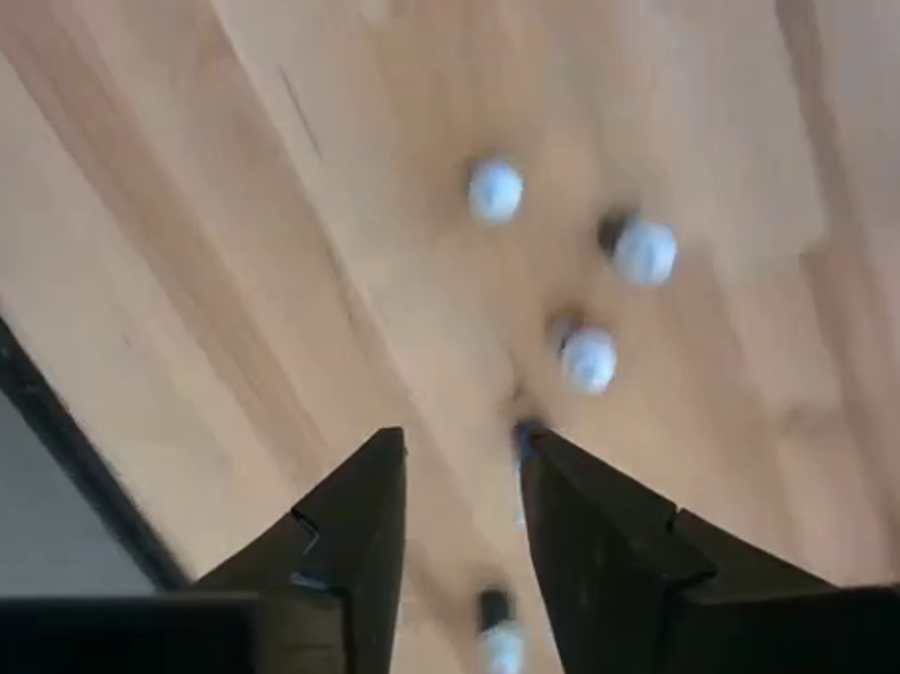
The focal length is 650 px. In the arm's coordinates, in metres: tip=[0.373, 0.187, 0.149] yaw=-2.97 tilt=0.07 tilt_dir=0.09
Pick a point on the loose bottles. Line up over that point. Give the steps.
Loose bottles: at (587, 357)
Spot straight below the gripper: (472, 265)
Gap right in the image ≈ 0.041 m
Gap up in the image ≈ -0.024 m
Image right, in the arm's axes = (cos(yaw), sin(yaw)) = (cos(-2.97), sin(-2.97)) = (-0.985, -0.171)
Image up, in the arm's axes = (-sin(yaw), cos(yaw)) = (0.171, -0.985)
Move = gap right × image right + gap up × image up = 0.041 × (-0.985, -0.171) + (-0.024) × (0.171, -0.985) = (-0.044, 0.017) m
New position = tip + move = (0.373, 0.187) + (-0.044, 0.017) = (0.329, 0.204) m
Distance to move = √((-0.044)² + 0.017²) = 0.047 m
Already lined up (within 0.02 m)? 0.047 ≥ 0.02, so no
